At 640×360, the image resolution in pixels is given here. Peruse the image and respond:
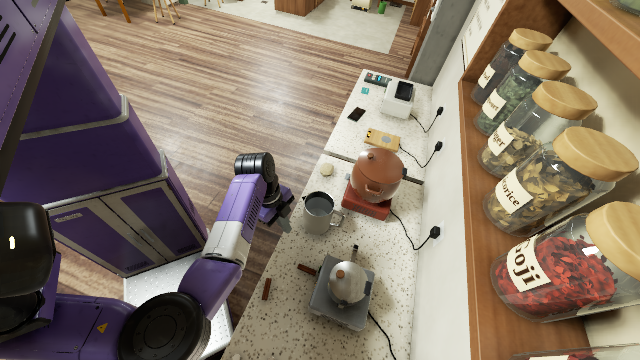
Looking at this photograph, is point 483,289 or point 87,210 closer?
point 483,289

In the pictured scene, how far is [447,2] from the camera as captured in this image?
60.25 inches

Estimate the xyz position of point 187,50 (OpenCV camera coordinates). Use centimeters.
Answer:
(-195.3, -190.9, 357.5)

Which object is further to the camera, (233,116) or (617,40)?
(233,116)

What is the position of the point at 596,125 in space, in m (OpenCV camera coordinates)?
(0.456, -0.090, 0.400)

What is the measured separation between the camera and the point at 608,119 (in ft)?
1.255

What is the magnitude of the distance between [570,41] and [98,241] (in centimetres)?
176.9

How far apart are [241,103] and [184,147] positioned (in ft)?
2.920

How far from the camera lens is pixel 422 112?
65.68 inches

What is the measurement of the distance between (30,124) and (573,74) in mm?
1353

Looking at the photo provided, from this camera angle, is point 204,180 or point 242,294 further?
point 204,180

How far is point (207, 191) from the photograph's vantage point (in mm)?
2108

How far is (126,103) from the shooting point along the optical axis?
83.7 cm

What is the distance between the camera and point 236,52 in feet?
12.091

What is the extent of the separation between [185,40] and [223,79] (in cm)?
129.2

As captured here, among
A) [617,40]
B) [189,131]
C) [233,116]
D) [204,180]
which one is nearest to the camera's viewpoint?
[617,40]

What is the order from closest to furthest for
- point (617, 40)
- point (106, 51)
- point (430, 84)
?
1. point (617, 40)
2. point (430, 84)
3. point (106, 51)

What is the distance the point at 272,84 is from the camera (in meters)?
3.243

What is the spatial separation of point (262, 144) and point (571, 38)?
2308 millimetres

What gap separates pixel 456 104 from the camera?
3.876ft

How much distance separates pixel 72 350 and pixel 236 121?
2.634m

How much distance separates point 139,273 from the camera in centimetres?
146.8

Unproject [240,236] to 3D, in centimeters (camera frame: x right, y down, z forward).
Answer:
(-14.4, 10.2, 44.0)
